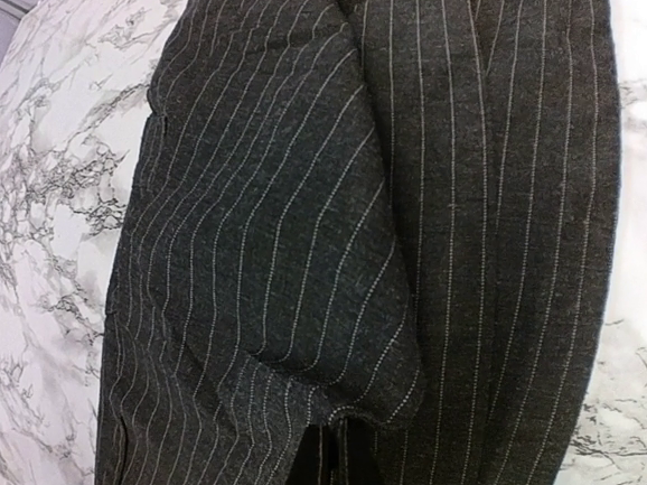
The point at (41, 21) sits 39.4 centimeters from the camera.
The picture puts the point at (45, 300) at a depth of 25.5 centimeters.
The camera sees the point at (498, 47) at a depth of 13.3 centimeters.
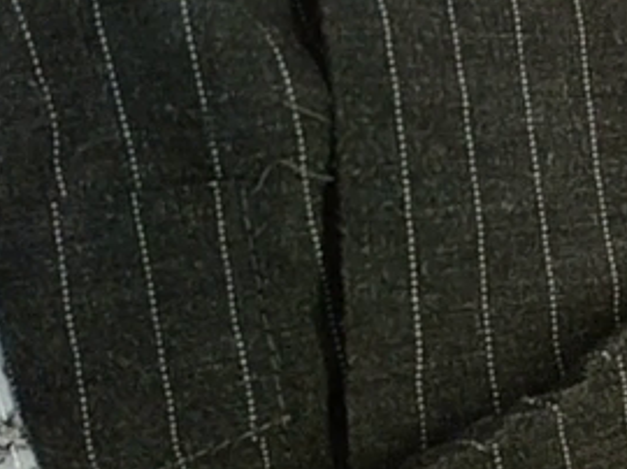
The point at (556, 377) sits 11.7 centimeters from the camera.
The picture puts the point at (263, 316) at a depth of 10.8 centimeters.
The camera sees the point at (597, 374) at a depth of 11.3 centimeters.
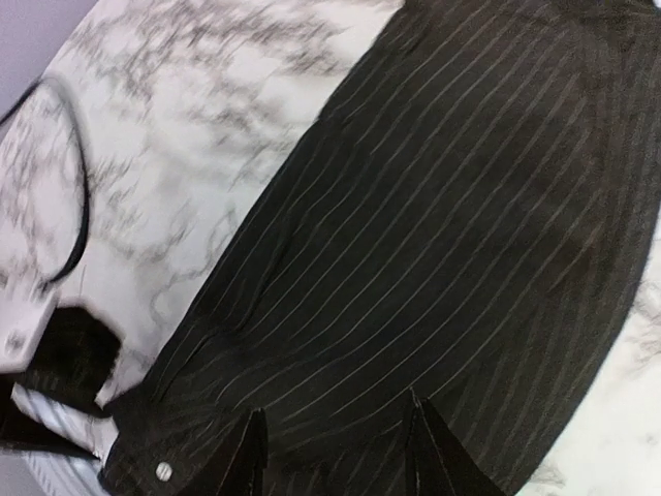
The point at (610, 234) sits 16.2 centimeters from the camera.
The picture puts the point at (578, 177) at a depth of 17.3 centimeters.
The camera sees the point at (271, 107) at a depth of 25.8 centimeters.
